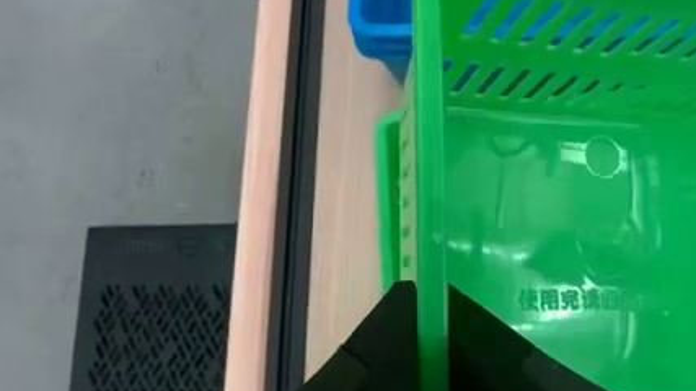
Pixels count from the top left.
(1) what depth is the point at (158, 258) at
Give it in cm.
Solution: 58
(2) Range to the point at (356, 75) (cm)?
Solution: 26
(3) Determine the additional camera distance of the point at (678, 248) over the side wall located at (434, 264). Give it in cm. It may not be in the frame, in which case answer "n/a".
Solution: 8
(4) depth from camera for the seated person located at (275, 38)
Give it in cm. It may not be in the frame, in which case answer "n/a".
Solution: n/a
